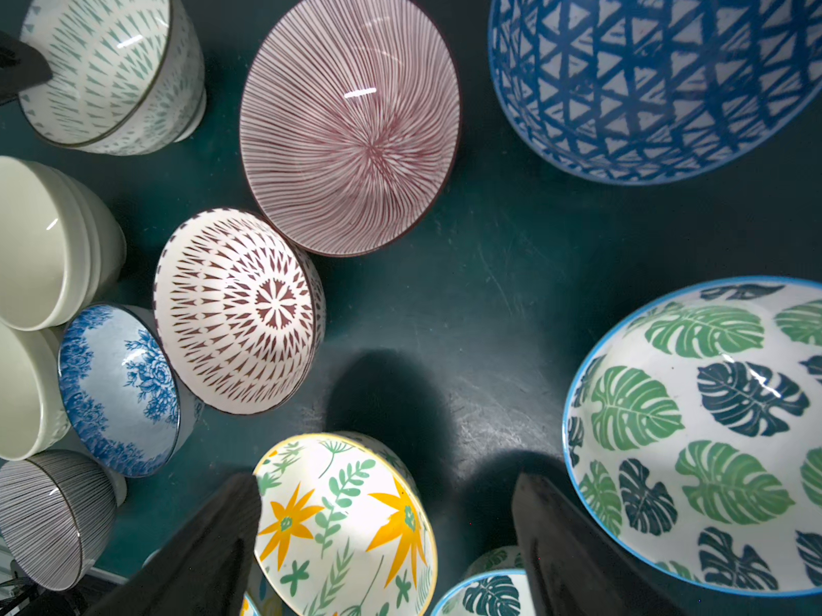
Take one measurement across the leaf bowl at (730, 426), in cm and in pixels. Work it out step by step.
Physical size ≈ 12.5 cm
Edges: (712, 281), (712, 589)
Size in pixels = 589 − 281 = 308 px
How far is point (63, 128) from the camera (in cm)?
22.2
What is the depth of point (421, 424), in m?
0.237
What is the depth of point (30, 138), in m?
0.319
